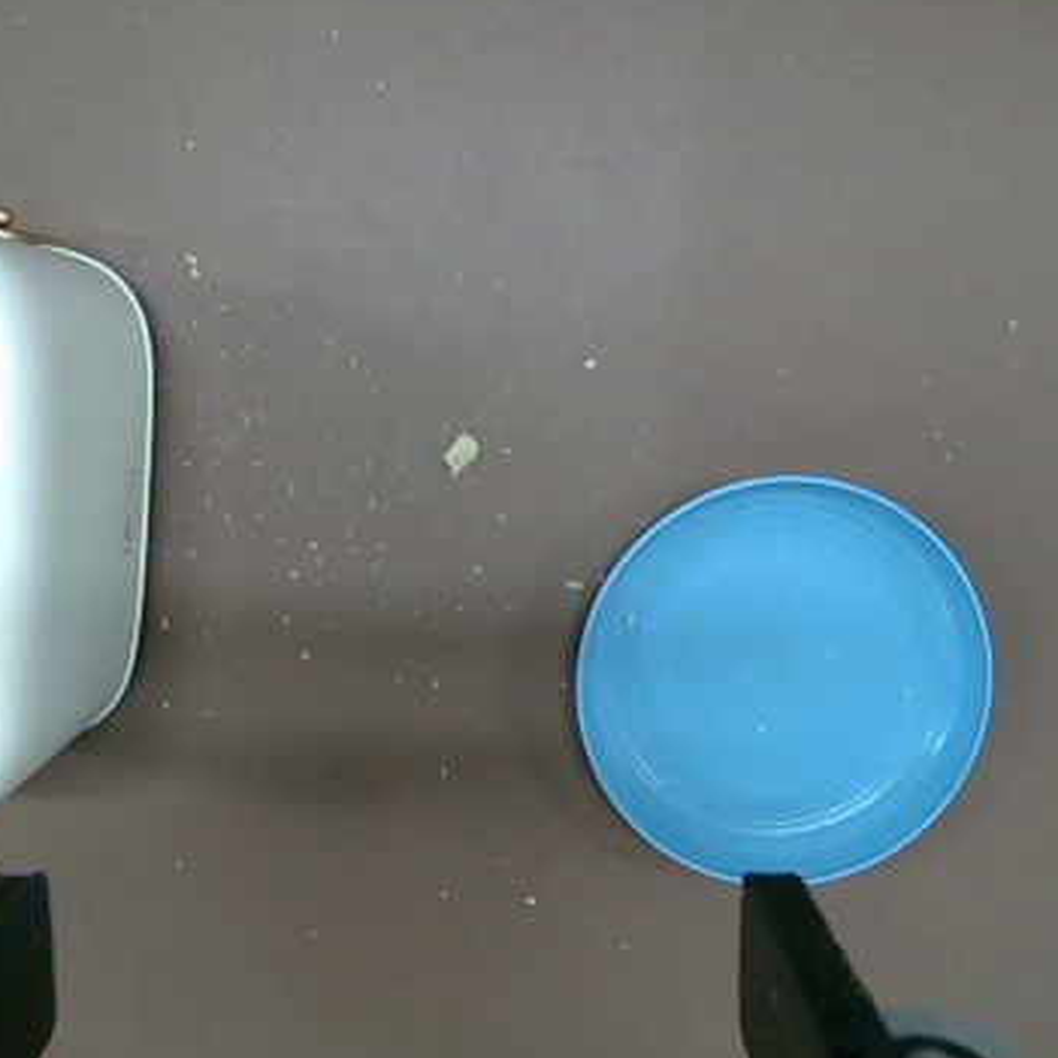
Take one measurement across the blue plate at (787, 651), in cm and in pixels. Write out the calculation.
Actual size ≈ 19.5 cm
Edge pixels: (578, 680), (989, 680)
Size in the image = 989 - 578 = 411 px
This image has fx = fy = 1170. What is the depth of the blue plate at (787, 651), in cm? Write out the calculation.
Depth = focal length * actual size / size in the image = 1170 * 19.5 / 411 = 55.5 cm
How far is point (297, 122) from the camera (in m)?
0.553
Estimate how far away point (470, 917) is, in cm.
58.1
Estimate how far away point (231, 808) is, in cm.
57.6
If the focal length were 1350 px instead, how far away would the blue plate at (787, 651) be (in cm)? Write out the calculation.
Depth = focal length * actual size / size in the image = 1350 * 19.5 / 411 = 64.1 cm
